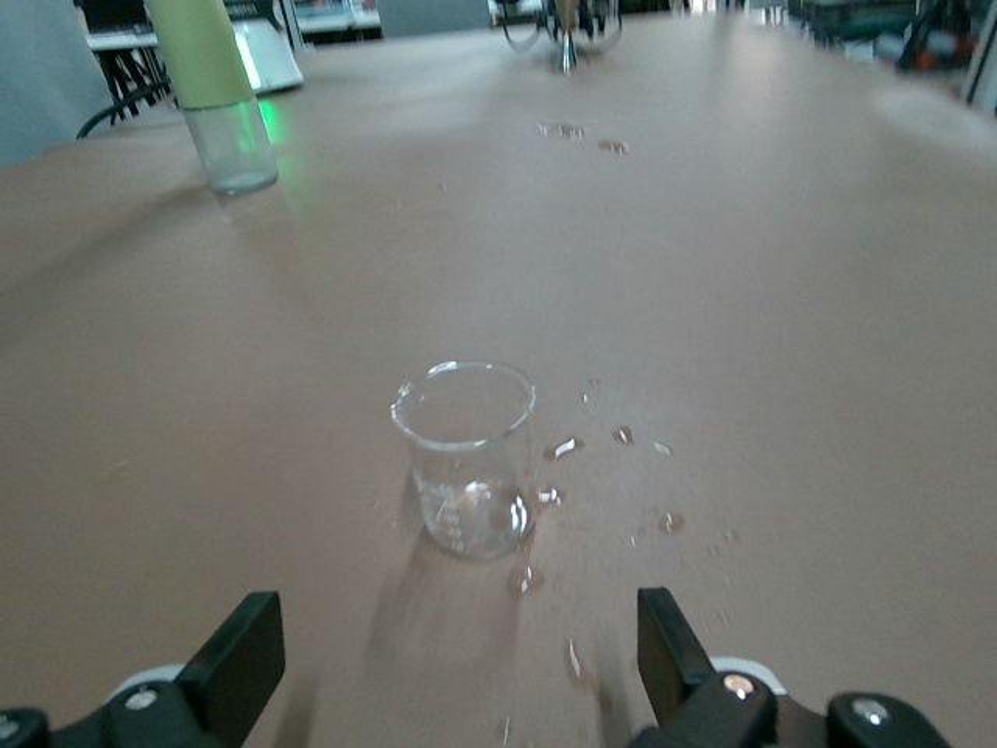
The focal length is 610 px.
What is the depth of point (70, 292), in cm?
46.1
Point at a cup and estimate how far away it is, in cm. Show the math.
Location: (489, 421)
Edges: (412, 460), (530, 460)
Size in the image = 530 - 412 = 118 px
Actual size ≈ 5.2 cm
Depth = focal length * actual size / size in the image = 610 * 5.2 / 118 = 26.9 cm
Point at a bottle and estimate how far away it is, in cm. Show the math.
Location: (195, 35)
Edges: (177, 103), (248, 79)
Size in the image = sqrt((248 - 177)^2 + (103 - 79)^2) = 75 px
Actual size ≈ 7.0 cm
Depth = focal length * actual size / size in the image = 610 * 7.0 / 75 = 56.9 cm
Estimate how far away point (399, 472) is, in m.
0.27
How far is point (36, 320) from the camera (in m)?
0.43
